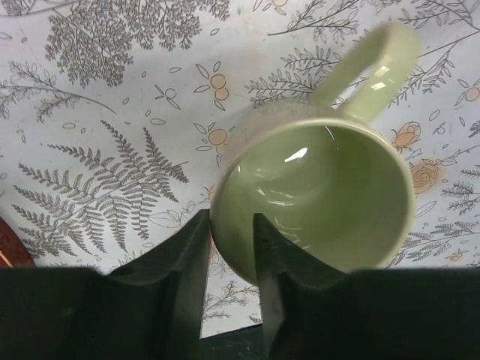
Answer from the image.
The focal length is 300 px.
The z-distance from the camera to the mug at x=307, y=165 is nineteen centimetres.
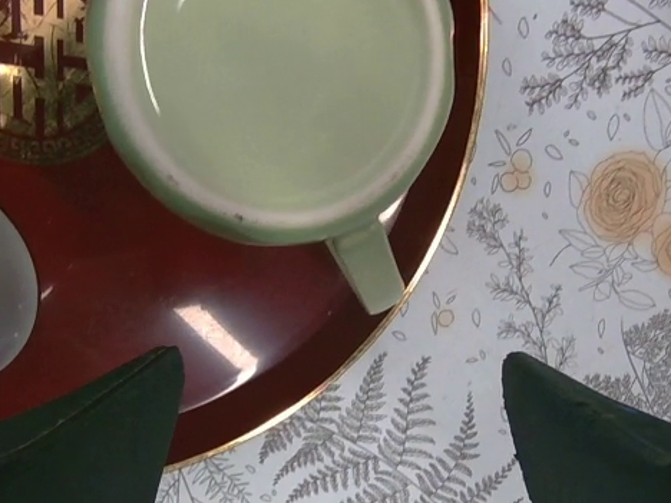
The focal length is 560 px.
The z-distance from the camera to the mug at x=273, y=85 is twelve centimetres.
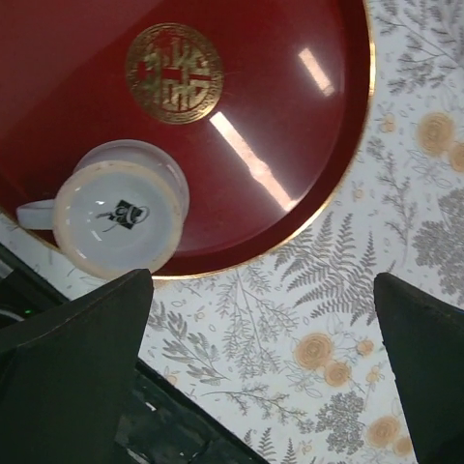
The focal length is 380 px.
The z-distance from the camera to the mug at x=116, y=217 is twenty-one centimetres.
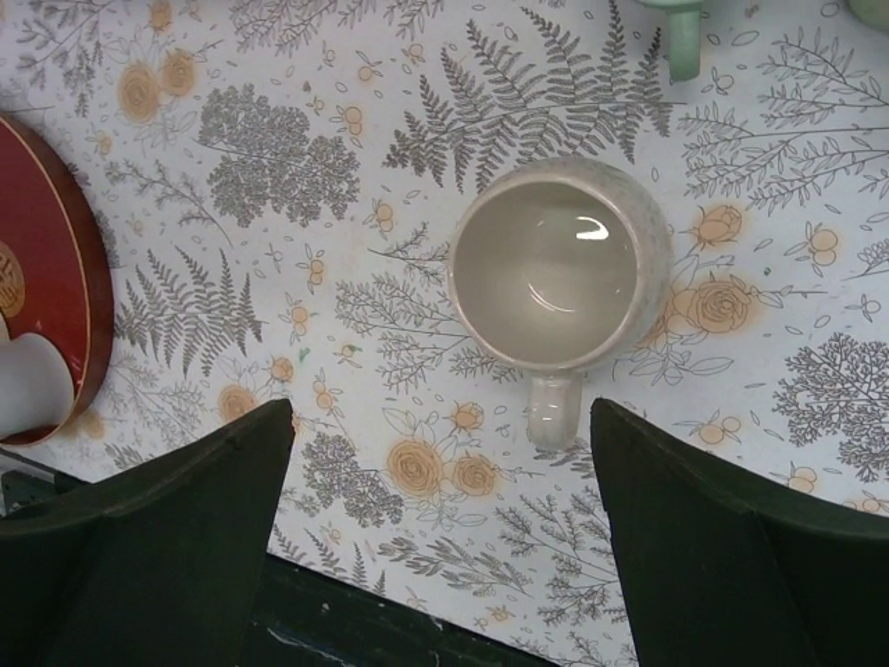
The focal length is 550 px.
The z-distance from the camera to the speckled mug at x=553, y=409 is twenty-three centimetres.
